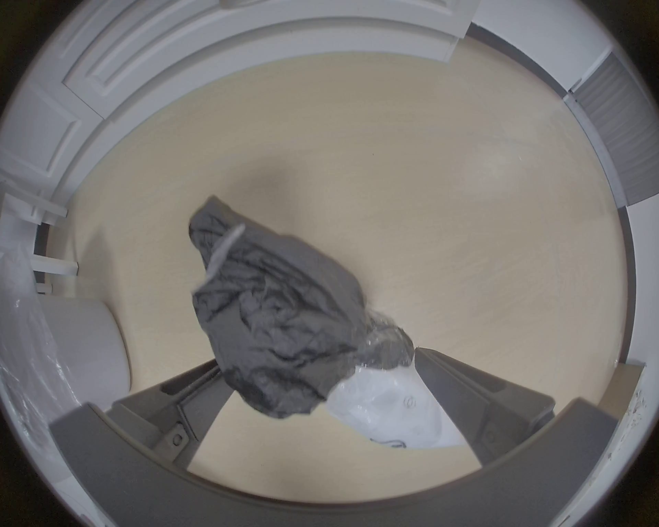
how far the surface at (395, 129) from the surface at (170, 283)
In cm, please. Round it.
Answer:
34 cm or so.
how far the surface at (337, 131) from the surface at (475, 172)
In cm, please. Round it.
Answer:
19 cm or so.
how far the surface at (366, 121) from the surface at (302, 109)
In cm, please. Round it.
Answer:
9 cm or so.
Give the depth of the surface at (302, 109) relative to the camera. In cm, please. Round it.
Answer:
19 cm, roughly.
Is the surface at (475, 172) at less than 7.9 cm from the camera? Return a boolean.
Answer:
false
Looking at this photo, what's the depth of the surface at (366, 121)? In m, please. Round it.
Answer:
I'd estimate 0.19 m.
